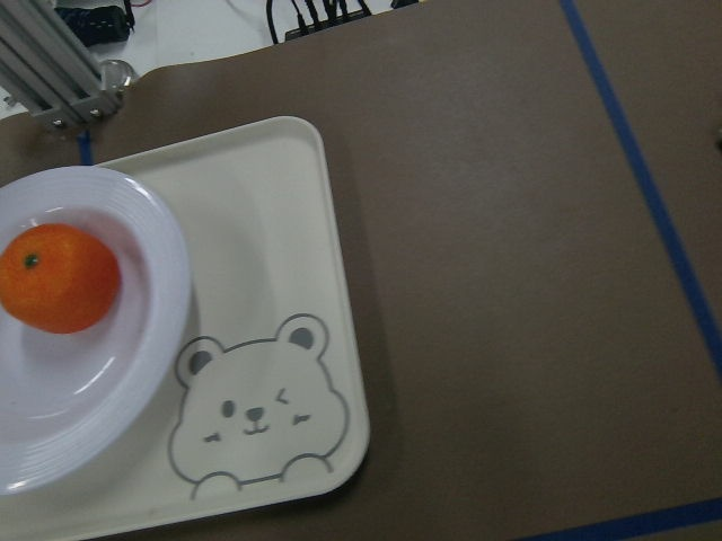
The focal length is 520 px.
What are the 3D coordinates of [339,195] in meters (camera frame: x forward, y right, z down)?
(0.378, -0.017, -0.053)

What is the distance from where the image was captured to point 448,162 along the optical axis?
372 millimetres

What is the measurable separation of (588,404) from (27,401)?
36.5 centimetres

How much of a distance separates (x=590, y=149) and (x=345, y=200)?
172 mm

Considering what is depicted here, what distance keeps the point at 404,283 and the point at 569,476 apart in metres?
0.148

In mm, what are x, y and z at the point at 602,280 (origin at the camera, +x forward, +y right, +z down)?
(324, 150, 7)

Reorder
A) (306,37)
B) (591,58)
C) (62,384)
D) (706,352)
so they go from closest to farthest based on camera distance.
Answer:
(706,352) < (62,384) < (591,58) < (306,37)

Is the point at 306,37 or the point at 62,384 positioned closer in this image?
the point at 62,384

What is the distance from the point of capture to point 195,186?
400mm

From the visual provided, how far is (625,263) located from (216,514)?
29.1 centimetres

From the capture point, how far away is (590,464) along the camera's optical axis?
0.290 meters

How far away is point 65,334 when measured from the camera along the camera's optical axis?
37.2 cm

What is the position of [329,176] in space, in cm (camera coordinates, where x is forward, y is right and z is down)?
(38.5, -2.4, -6.8)

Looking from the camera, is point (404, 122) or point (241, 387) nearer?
point (241, 387)

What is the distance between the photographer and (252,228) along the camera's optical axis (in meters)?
0.379

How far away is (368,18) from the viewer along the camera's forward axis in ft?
1.427

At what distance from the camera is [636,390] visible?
0.299 meters

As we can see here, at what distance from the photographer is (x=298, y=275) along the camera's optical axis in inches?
14.14

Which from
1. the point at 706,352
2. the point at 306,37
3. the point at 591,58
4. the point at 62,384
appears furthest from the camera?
the point at 306,37

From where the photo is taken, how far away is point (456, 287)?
338 mm

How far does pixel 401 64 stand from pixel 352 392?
25.7cm

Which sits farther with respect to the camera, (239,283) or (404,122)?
(404,122)

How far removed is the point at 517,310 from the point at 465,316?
3.2cm
